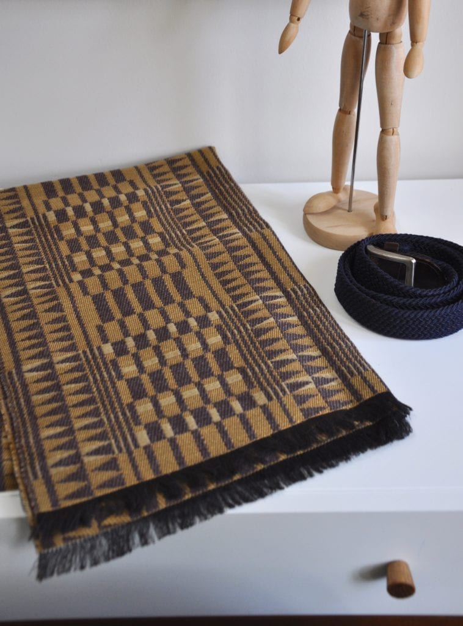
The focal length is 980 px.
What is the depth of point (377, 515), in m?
0.65
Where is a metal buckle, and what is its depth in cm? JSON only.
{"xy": [396, 260], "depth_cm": 75.1}
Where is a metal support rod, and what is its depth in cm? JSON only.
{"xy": [358, 115], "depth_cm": 78.6}
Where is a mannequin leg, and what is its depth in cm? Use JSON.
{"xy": [388, 124], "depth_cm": 76.7}
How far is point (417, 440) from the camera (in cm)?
67.4
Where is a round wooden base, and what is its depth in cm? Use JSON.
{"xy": [346, 222], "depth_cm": 83.0}
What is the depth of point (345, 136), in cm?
81.1
